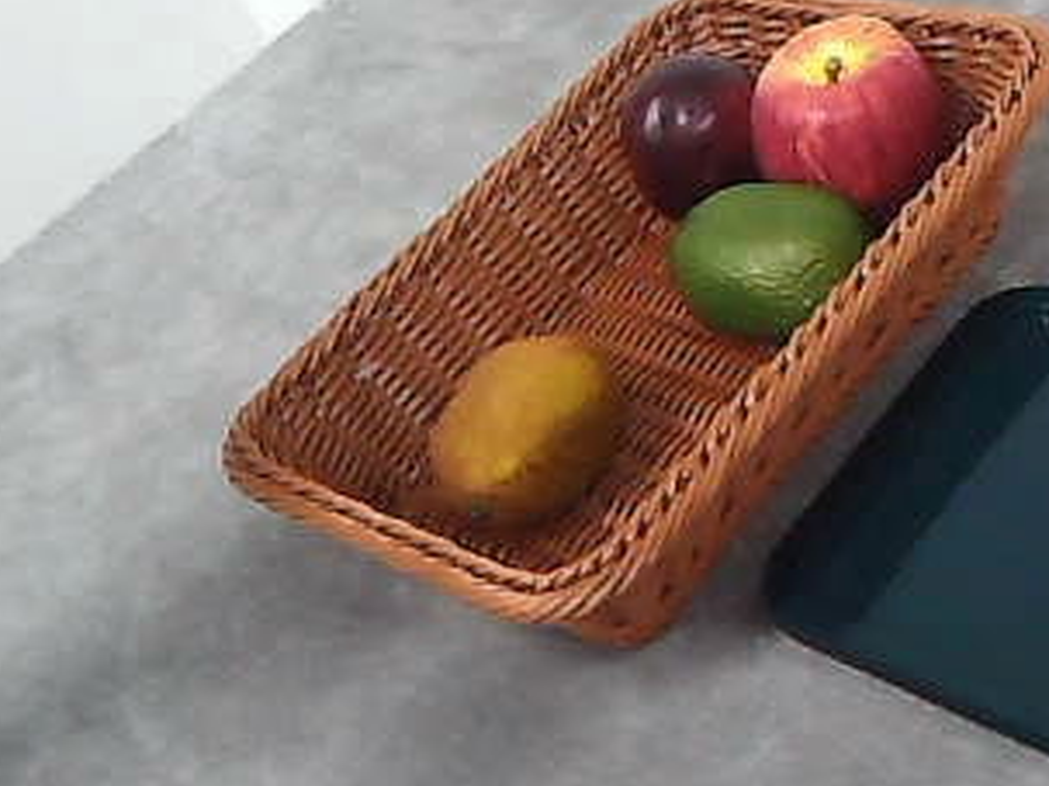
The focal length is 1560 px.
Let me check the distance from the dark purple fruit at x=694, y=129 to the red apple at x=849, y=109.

Estimated: 6.6 cm.

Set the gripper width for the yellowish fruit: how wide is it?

Looks like 5.9 cm.

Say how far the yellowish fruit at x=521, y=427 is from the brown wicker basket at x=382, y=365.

Close to 9.3 cm.

